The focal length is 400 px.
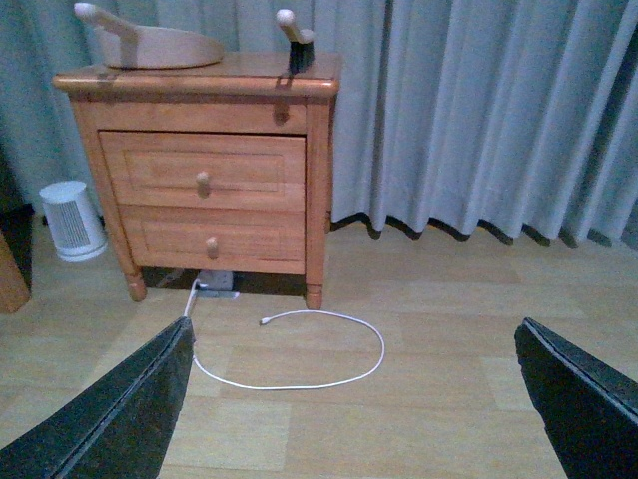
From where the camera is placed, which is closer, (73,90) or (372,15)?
(73,90)

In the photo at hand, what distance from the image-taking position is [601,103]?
869mm

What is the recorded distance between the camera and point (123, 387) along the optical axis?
0.074 m

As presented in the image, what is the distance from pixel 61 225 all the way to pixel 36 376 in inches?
16.93

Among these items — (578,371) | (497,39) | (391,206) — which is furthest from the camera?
(391,206)

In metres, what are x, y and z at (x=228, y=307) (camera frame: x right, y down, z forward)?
(-0.214, 0.160, 0.933)

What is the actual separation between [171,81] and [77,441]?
27.15 inches

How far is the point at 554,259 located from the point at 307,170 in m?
0.810

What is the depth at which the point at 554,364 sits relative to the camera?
3.34 inches

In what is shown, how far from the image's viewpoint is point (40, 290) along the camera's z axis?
977 mm

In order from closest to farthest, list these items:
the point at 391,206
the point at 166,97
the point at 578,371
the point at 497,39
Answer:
the point at 578,371, the point at 166,97, the point at 497,39, the point at 391,206

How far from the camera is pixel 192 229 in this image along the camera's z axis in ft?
2.631

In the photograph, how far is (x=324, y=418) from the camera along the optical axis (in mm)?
681

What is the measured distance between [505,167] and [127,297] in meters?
0.989

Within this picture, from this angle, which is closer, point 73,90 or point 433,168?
point 73,90

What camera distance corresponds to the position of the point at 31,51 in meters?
0.974

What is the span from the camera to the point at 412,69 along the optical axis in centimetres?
91.7

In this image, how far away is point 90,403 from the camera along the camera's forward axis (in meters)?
0.070

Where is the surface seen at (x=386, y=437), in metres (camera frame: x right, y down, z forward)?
(0.113, 0.328, 0.653)

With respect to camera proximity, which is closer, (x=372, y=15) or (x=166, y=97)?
(x=166, y=97)

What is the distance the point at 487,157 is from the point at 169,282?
0.843 meters

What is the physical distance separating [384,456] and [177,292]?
0.614 meters

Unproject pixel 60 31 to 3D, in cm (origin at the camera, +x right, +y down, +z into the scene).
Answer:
(-58.8, -47.3, 90.1)
